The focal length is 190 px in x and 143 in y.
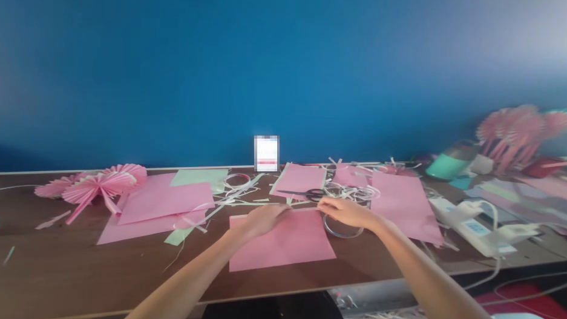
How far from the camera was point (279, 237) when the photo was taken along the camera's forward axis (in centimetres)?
38.7

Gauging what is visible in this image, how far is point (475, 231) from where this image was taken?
0.420 m

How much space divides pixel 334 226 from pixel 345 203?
8.8cm

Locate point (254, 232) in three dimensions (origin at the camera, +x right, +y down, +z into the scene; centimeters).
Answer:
(-5.4, 18.3, 33.5)

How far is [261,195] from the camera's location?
21.19 inches

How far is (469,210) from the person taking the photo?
0.437 metres

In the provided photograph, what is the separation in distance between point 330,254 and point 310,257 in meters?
0.042

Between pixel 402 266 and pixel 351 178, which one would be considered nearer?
pixel 402 266

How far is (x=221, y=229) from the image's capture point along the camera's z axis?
0.413 m

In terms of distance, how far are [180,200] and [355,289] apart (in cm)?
100.7

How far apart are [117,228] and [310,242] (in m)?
0.432

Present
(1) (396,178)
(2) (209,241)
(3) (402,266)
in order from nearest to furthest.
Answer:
(3) (402,266), (2) (209,241), (1) (396,178)

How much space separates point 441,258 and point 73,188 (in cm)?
91.3

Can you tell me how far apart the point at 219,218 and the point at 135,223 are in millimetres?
187

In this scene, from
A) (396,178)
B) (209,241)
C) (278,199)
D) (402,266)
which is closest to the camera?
(402,266)

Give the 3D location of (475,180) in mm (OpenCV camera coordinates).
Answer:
(680, 102, 680)

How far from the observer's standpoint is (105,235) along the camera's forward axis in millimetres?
376

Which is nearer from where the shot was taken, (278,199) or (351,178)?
(278,199)

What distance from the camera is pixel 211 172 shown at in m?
0.635

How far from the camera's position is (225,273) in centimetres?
31.4

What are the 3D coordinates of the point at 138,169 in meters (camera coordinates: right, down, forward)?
(-0.468, 0.045, 0.597)

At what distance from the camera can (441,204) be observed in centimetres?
51.4

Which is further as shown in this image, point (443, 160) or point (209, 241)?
point (443, 160)
